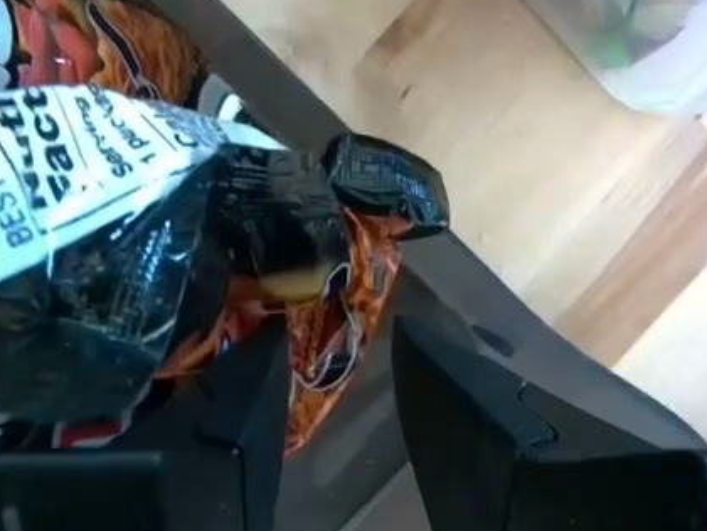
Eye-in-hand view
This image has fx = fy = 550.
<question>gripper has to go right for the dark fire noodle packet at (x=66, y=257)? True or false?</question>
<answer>false</answer>
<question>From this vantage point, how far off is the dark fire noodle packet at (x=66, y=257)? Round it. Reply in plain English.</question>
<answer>Around 7 cm.</answer>
